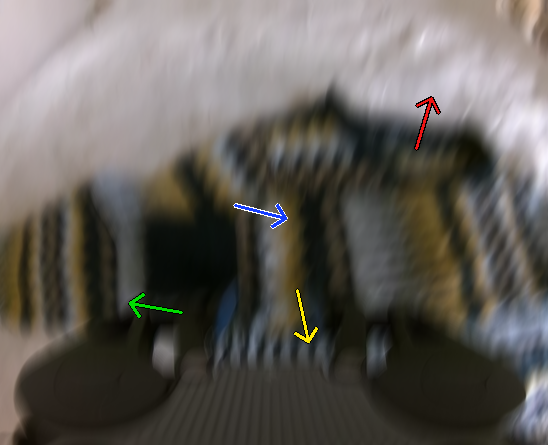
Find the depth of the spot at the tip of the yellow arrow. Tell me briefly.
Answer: Depth: 6.0 in.
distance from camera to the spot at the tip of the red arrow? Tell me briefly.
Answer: It's 9.6 in away.
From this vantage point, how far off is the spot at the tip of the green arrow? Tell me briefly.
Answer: It's roughly 6.2 in from the lens.
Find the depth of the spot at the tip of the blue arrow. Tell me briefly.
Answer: Roughly 7.4 in.
